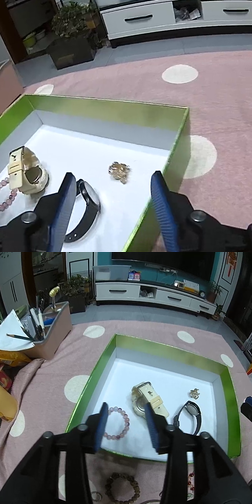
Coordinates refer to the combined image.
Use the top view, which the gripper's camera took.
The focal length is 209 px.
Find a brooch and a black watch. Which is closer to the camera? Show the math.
Brooch: pixel (119, 172), depth ≈ 23.7 cm
Black watch: pixel (89, 209), depth ≈ 19.8 cm
Comparison: 19.8 < 23.7
Answer: black watch
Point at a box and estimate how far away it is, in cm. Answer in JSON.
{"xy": [104, 104], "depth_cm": 25.5}
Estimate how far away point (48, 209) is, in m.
0.085
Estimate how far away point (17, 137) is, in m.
0.334
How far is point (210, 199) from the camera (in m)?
0.194
